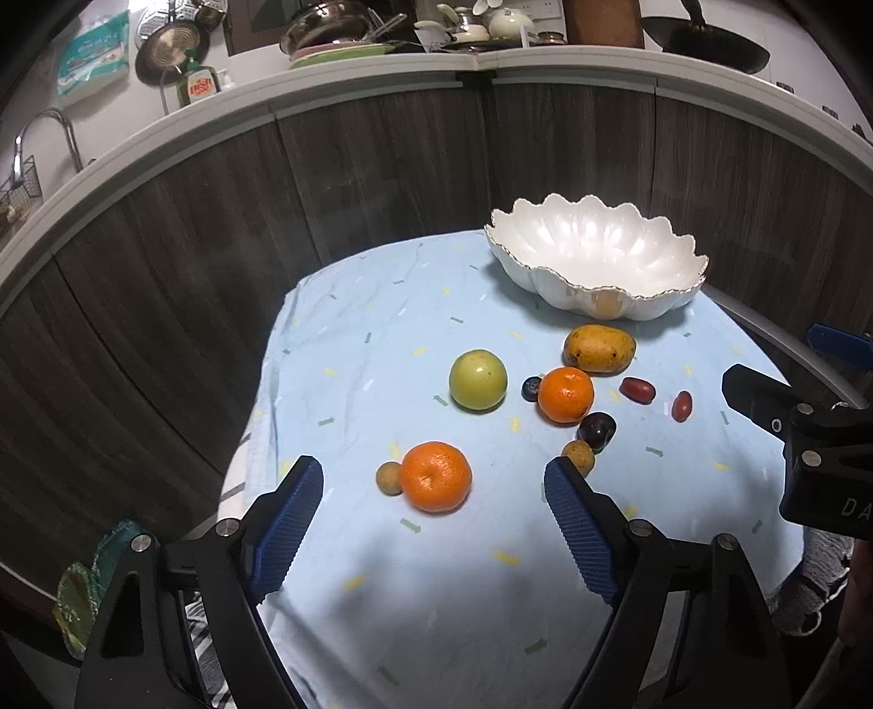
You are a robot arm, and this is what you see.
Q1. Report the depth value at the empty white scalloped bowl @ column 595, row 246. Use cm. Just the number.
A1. 43.6

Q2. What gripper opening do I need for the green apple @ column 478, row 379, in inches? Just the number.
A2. 1.8

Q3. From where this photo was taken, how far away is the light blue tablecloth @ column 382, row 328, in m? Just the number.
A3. 0.370

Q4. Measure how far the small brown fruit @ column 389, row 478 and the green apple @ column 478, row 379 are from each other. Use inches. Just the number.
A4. 3.9

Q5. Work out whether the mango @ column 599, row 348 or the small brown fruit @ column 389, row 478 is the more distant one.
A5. mango

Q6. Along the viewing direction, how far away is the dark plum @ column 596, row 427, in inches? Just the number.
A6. 8.8

